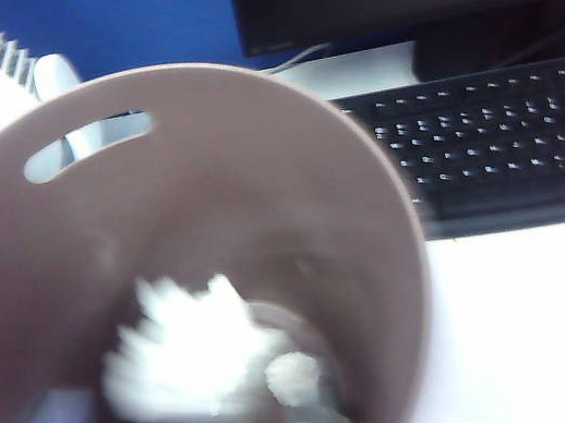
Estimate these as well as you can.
TCP lateral offset to the keyboard seen at column 480, row 143 = 23cm to the right.
forward fingertip travel left to the keyboard seen at column 480, row 143 = 35cm.
